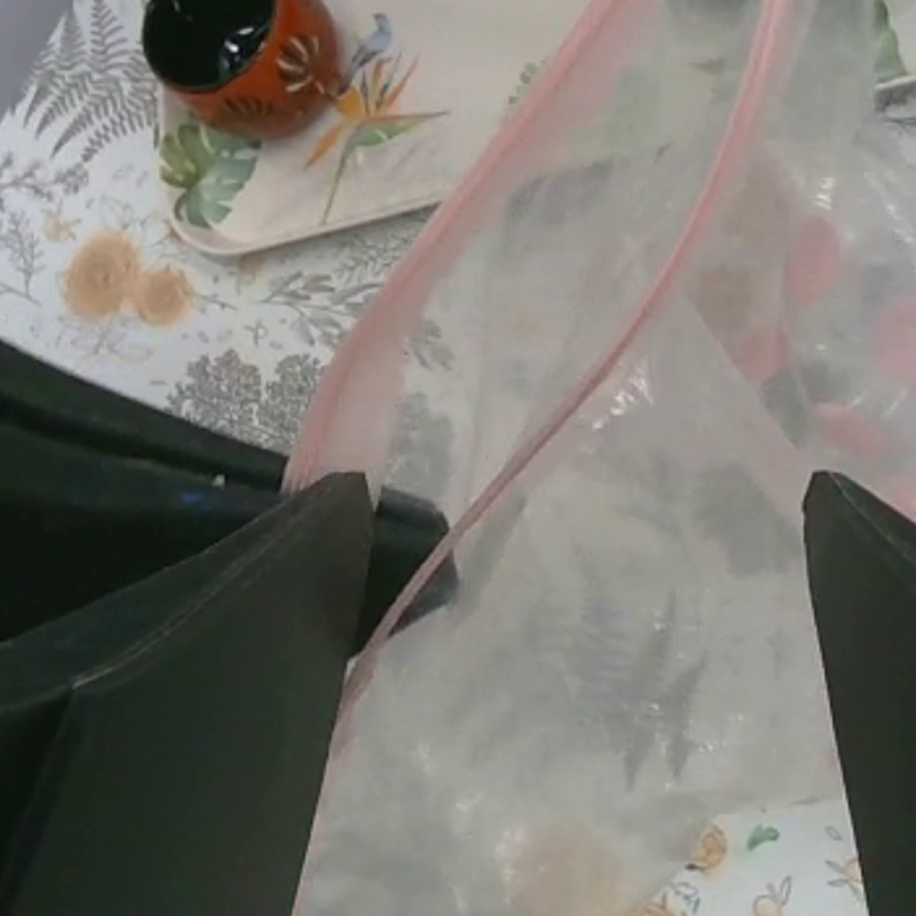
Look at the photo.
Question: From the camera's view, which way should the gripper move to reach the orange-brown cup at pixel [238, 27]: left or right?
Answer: left

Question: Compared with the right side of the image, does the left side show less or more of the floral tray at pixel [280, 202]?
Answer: more

